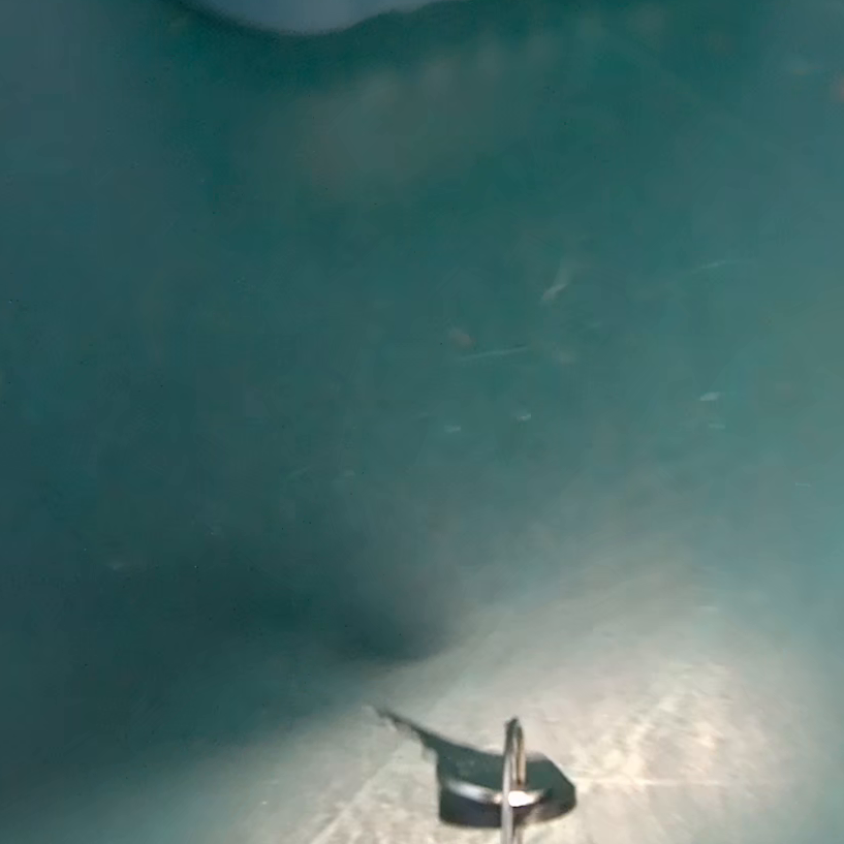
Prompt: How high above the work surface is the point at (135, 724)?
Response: 0.0 centimetres

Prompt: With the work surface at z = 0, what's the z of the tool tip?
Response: 8.2 centimetres

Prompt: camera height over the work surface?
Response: 17.4 centimetres

